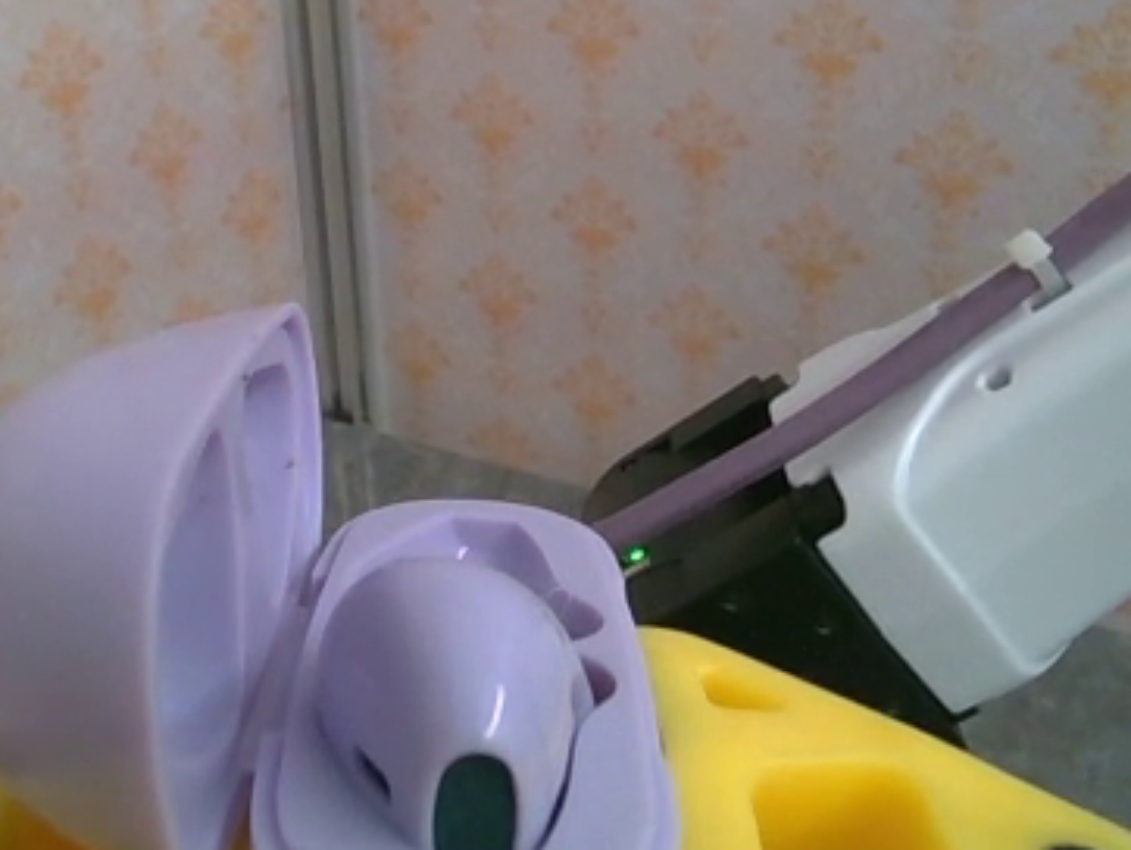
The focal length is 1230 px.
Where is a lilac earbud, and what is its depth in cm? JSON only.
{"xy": [451, 682], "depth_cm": 5.6}
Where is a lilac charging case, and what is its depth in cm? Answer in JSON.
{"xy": [132, 589], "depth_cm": 5.2}
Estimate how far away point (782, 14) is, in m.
0.683
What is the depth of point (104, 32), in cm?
70.0
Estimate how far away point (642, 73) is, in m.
0.739
